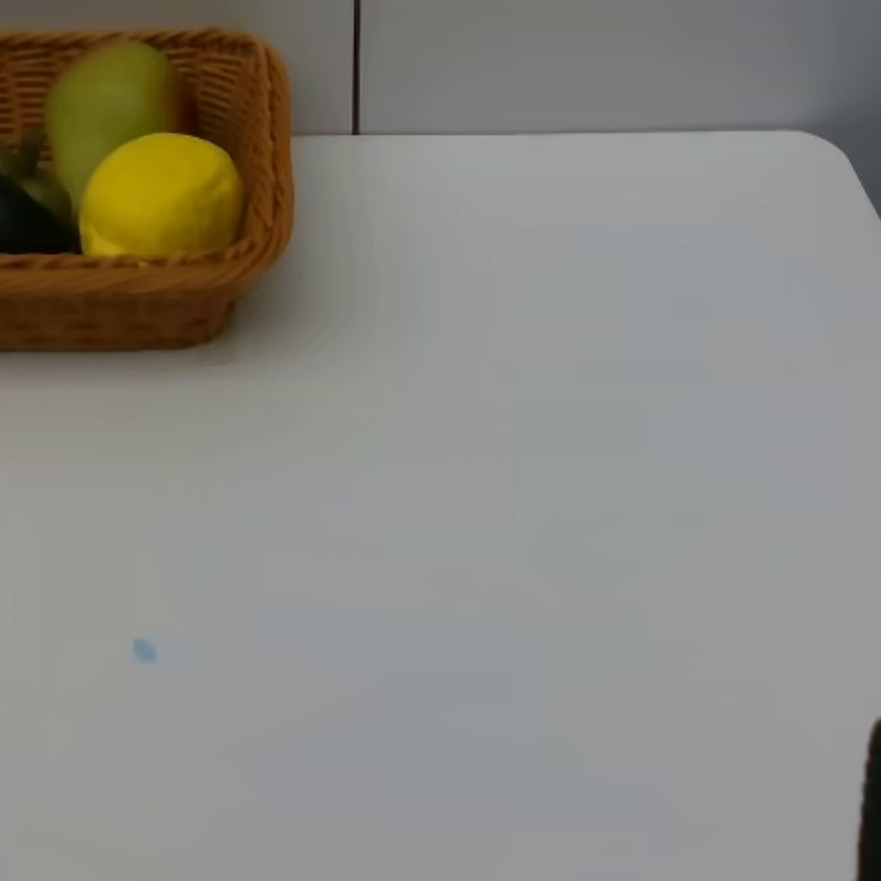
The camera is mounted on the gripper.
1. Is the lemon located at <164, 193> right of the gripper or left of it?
left
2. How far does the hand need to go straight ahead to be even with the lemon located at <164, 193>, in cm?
42
